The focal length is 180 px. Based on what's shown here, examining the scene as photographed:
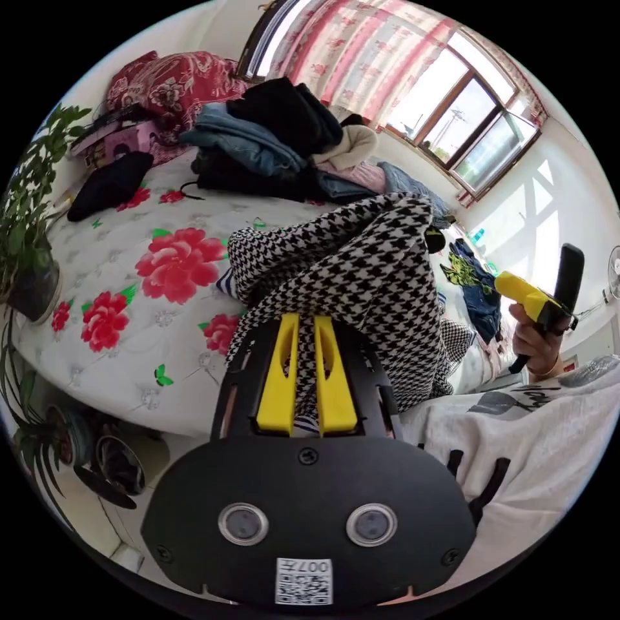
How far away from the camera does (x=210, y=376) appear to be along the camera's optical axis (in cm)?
23.9

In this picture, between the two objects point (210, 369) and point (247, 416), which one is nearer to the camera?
point (247, 416)

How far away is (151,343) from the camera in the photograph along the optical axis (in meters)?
0.222

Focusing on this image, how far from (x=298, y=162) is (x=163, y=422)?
2.330 feet

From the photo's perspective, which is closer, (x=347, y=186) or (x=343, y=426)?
(x=343, y=426)

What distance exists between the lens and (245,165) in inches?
14.04

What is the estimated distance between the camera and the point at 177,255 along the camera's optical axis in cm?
30.0

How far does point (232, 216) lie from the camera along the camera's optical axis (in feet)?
1.291

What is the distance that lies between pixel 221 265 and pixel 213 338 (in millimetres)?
152

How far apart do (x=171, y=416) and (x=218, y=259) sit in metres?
0.296

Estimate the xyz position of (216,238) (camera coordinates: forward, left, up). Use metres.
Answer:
(0.348, 0.212, 0.171)

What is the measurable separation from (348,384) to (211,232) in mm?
430

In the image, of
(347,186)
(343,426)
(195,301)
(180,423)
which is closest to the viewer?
(343,426)

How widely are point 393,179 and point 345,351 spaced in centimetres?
71.6

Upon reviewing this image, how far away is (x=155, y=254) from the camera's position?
0.924 ft

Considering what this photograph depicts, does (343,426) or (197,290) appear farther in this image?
(197,290)

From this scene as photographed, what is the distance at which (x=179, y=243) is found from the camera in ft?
1.022

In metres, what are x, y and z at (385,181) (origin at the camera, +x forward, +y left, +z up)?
(0.518, -0.265, 0.485)

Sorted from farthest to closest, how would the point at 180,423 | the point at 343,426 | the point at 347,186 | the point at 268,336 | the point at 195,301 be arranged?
the point at 347,186
the point at 195,301
the point at 180,423
the point at 268,336
the point at 343,426

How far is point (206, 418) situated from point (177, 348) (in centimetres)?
11.6

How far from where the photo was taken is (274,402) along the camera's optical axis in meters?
0.068

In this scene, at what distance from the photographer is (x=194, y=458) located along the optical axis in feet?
0.134

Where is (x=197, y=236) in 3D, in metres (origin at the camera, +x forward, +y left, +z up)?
(0.334, 0.253, 0.175)
